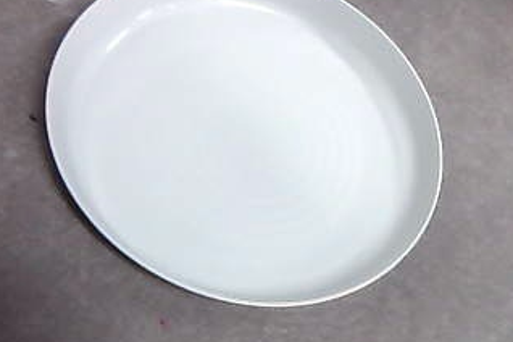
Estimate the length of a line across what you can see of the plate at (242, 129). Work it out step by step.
Physical size: about 18.8 cm
Opposite edges: (56, 53), (432, 214)
Apparent size = sqrt((432 - 56)^2 + (214 - 53)^2) = 409 px
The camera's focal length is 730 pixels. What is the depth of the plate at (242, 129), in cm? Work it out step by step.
Depth = focal length * physical size / apparent size = 730 * 18.8 / 409 = 33.6 cm
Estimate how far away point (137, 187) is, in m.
0.33
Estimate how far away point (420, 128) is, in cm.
38.5
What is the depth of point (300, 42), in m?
0.39
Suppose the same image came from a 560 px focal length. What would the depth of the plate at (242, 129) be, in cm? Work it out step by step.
Depth = focal length * physical size / apparent size = 560 * 18.8 / 409 = 25.7 cm
